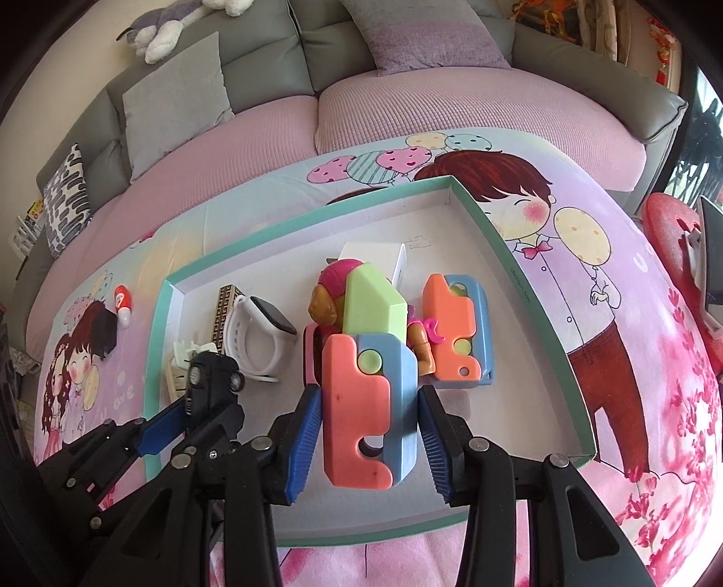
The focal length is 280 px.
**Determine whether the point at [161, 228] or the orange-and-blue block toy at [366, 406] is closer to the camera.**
orange-and-blue block toy at [366, 406]

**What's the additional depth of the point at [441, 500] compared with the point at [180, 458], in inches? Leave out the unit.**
2.6

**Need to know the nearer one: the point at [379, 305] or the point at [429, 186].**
point at [379, 305]

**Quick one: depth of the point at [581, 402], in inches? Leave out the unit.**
4.4

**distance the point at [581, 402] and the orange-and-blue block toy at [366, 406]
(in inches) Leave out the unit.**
4.6

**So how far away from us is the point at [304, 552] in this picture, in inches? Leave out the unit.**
5.0

